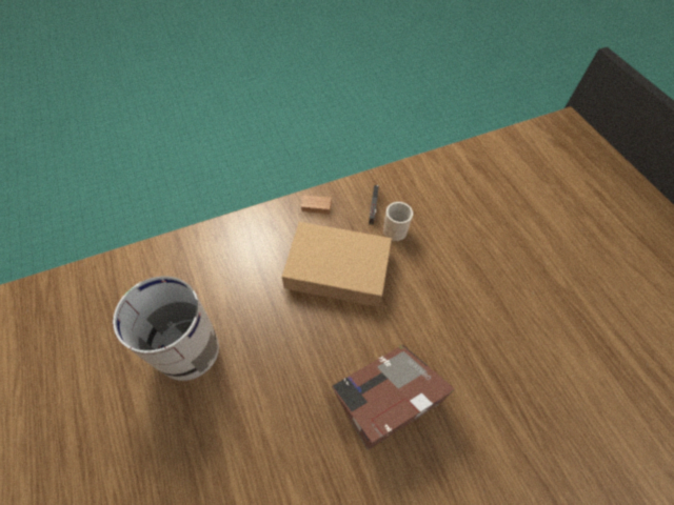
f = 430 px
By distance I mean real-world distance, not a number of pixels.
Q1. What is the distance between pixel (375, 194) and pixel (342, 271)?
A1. 0.17m

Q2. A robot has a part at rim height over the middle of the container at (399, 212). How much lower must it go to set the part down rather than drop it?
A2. 0.04m

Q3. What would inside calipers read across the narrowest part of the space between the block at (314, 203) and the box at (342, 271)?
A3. 0.05m

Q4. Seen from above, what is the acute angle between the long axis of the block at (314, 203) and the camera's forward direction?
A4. 85°

